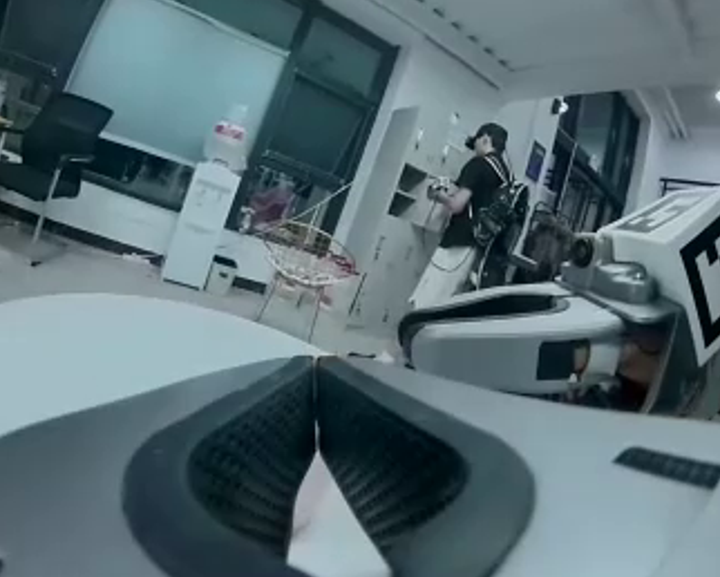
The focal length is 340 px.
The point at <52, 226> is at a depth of 1.77m.
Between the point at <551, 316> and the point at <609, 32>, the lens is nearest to the point at <551, 316>.
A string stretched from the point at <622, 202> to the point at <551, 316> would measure 7.87m.
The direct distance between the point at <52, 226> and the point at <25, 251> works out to 0.49m.
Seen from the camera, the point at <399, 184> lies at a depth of 2.53m.
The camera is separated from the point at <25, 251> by 1.40m.
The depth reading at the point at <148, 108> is 2.02m.
